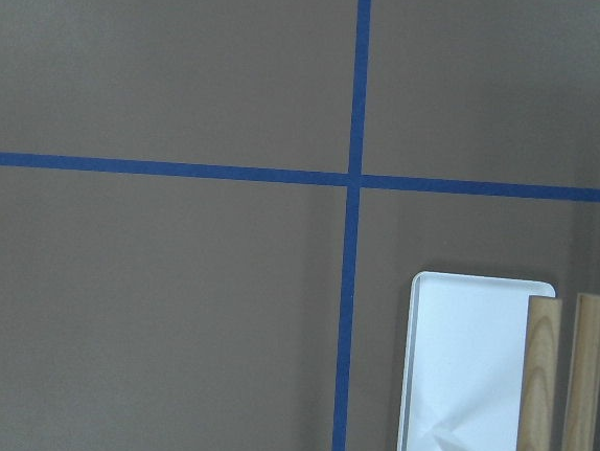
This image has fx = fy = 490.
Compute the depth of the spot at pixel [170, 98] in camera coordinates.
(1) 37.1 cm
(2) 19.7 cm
1
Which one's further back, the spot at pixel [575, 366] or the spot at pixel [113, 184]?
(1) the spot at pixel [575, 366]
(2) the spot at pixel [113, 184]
2
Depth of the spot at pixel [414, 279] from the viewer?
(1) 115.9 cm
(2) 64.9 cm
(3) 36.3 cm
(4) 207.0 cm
3
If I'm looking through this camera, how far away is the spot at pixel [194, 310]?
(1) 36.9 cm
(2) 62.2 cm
1
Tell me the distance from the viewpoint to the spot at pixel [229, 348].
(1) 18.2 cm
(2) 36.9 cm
2
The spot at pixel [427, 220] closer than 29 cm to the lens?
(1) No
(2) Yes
1
